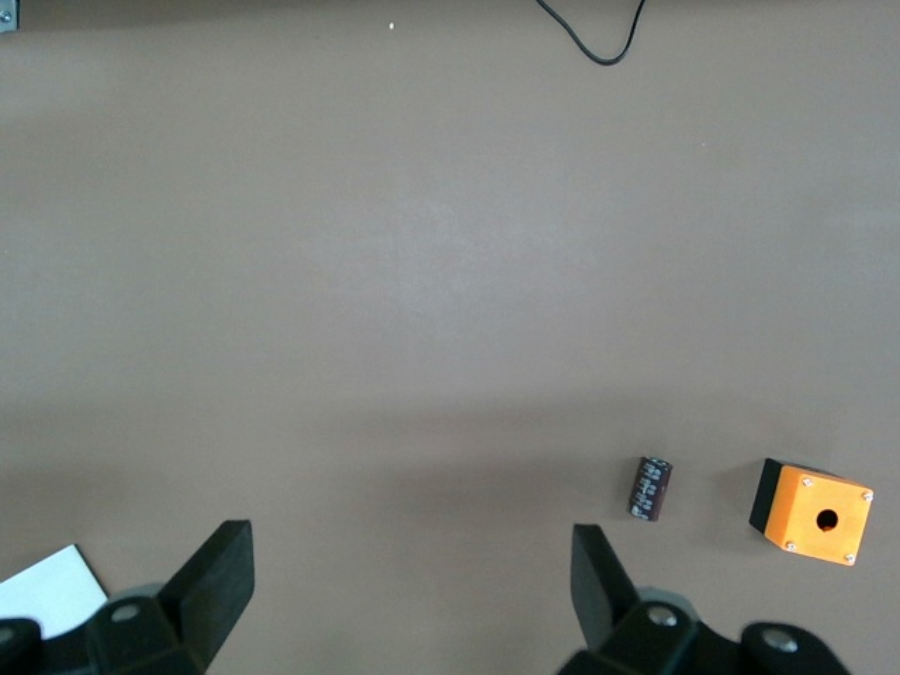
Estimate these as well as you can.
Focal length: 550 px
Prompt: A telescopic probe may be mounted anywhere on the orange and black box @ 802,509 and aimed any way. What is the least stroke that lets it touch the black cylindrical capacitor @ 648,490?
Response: 10.2 cm

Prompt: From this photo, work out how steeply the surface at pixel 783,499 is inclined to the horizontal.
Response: 88°

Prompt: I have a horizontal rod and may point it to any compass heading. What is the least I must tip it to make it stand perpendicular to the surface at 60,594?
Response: 0°

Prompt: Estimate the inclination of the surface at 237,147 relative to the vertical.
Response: 90°

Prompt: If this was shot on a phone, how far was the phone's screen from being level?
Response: 4°

